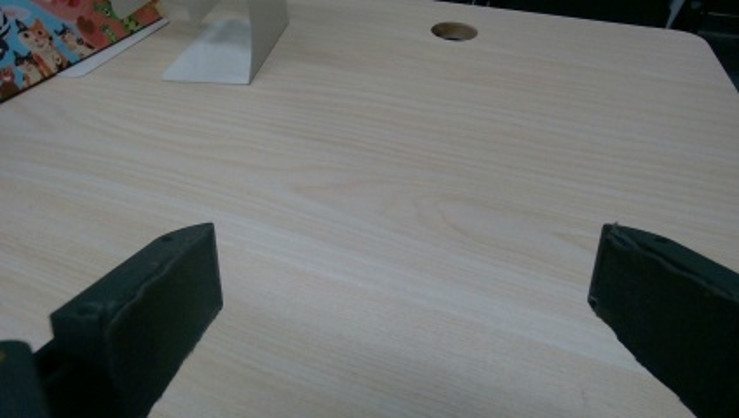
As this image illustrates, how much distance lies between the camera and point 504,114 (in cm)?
29.8

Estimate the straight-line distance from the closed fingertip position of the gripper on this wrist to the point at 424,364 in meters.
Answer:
0.083

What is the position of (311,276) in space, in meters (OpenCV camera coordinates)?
(-0.030, 0.035, 0.196)

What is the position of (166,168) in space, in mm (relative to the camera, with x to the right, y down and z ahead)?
(-136, -27, 254)

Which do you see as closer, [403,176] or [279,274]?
[279,274]

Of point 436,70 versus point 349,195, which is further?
point 436,70

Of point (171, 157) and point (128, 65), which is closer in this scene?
point (171, 157)

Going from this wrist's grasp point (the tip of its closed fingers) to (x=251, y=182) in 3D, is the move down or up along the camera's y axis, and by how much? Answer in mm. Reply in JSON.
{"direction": "up", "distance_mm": 24}

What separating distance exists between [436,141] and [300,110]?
0.110 meters

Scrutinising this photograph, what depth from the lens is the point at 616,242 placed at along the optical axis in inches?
3.12

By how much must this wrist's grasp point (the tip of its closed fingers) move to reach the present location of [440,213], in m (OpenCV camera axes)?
(0.034, -0.004, 0.114)

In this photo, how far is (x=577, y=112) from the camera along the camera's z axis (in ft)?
0.987

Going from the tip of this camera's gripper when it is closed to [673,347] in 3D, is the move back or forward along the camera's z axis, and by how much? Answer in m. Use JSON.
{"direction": "back", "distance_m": 0.042}

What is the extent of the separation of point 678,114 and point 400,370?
1.006ft

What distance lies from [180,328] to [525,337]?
152 millimetres

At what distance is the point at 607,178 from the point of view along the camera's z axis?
0.247 metres

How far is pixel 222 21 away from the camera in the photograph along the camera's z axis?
16.47 inches

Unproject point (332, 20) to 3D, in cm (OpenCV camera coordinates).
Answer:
(-4.2, -21.3, 42.5)

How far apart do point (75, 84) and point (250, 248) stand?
0.260 m

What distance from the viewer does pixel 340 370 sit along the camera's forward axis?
6.44 inches

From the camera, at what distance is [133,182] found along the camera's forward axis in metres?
0.245

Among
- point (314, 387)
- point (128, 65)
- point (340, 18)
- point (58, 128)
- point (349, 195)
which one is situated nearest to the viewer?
point (314, 387)

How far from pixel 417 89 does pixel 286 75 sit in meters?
0.117

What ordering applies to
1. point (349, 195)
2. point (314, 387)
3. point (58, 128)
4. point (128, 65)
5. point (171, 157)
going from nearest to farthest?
point (314, 387), point (349, 195), point (171, 157), point (58, 128), point (128, 65)

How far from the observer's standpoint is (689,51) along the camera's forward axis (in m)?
0.376

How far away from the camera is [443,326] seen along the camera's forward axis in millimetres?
177

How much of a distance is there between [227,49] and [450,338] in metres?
0.343
